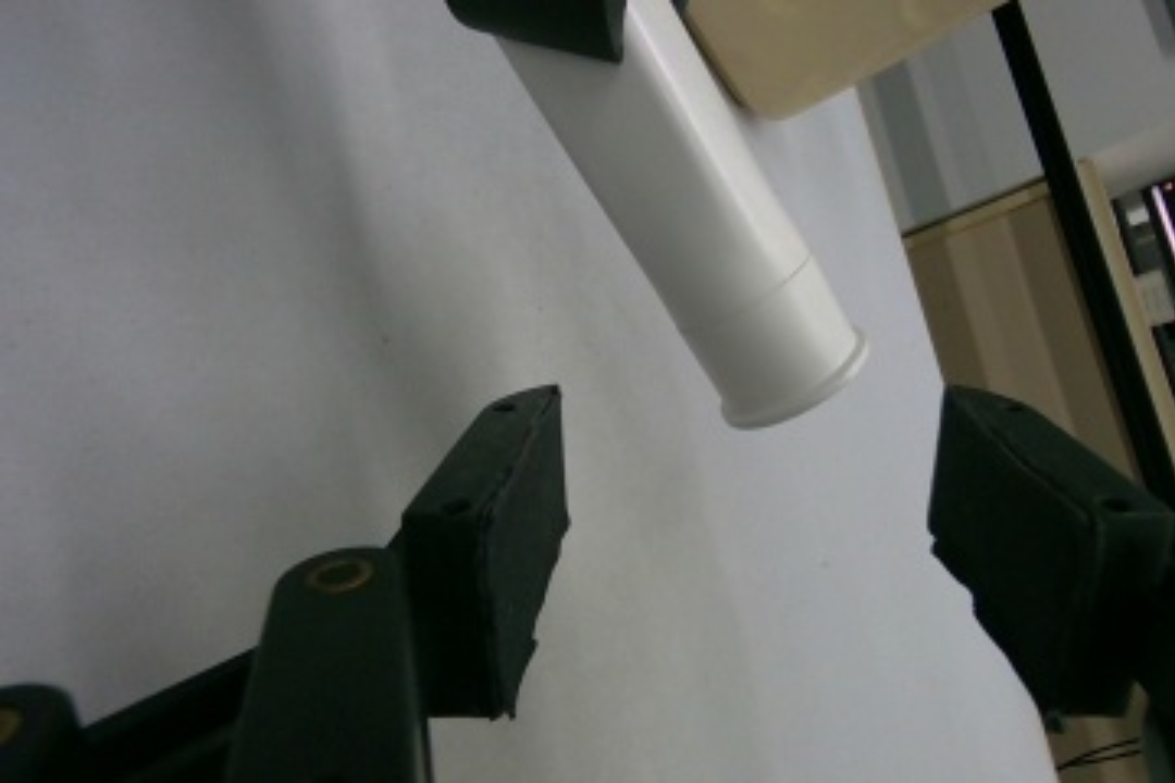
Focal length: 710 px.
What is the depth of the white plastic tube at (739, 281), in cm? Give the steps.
True span ≈ 5.5 cm
Edge pixels: (608, 62), (814, 406)
Span in the image = √((814 − 608)² + (406 − 62)²) = 401 px
Distance from the camera = focal length × true span / span in the image = 710 × 5.5 / 401 = 9.7 cm
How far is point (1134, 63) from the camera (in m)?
1.281
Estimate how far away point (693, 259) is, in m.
0.100
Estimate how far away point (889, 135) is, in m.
1.446
